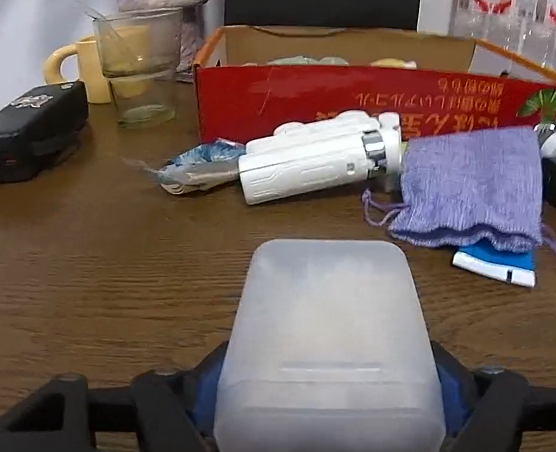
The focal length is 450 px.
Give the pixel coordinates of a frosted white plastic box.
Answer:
(330,353)

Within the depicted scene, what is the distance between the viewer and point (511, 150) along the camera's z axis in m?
0.273

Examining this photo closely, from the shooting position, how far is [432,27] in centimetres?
62.2

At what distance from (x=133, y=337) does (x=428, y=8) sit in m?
0.642

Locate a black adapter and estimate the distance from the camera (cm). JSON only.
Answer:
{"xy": [26, 133], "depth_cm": 29.7}

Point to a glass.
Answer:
(139, 67)

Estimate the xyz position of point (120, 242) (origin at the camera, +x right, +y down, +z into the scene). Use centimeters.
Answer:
(-8.9, 0.8, 24.0)

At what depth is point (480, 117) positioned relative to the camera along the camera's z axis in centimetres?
32.1

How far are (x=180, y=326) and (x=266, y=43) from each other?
0.399 metres

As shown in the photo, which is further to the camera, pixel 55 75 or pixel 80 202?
pixel 55 75

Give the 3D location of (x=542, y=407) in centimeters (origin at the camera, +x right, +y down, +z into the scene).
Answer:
(5.6, 3.9, 7.7)

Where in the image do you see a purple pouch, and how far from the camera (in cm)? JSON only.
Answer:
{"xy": [472, 192], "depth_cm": 23.4}

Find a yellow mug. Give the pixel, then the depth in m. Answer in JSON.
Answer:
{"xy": [86, 70], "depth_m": 0.460}

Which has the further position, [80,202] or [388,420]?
[80,202]

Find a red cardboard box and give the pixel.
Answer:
[383,103]

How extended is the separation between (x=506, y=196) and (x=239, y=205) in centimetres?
15.8

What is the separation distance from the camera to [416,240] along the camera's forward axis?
232 mm

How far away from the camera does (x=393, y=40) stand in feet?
1.614

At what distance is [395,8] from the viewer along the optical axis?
19.98 inches

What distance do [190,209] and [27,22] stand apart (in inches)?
24.44

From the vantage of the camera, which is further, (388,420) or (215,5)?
(215,5)

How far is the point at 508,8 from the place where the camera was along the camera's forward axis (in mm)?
545

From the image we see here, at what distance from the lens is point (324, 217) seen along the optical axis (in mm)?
258
